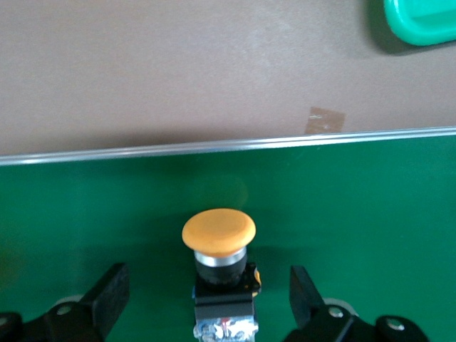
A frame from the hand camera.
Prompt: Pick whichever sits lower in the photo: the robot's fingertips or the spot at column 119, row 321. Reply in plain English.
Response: In the photo, the spot at column 119, row 321 appears lower than the robot's fingertips.

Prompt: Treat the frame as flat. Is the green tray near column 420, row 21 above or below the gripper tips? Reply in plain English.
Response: The green tray near column 420, row 21 appears above the gripper tips in the frame.

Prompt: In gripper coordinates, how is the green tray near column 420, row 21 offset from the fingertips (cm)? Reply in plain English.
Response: Head 14.6 centimeters right, 16.1 centimeters up and 4.6 centimeters forward.

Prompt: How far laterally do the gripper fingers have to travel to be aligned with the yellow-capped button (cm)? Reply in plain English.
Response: Looks like 0.4 centimeters right.

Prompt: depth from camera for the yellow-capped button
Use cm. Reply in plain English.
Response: About 14.5 centimeters.

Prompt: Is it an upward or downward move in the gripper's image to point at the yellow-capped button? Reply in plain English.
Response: Needs to go up.

